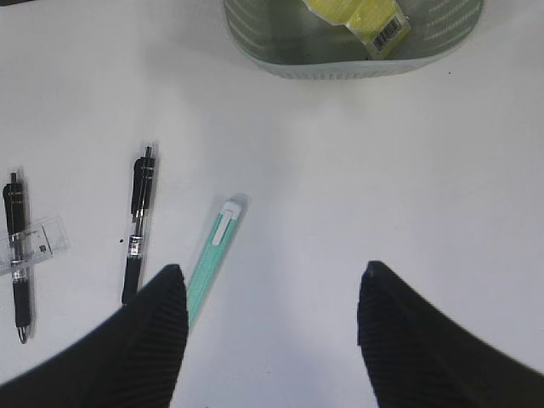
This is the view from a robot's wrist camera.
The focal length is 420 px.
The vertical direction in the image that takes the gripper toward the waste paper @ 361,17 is up.
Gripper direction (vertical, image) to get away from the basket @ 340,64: down.
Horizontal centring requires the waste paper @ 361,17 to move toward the left.
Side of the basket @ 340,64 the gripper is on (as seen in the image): left
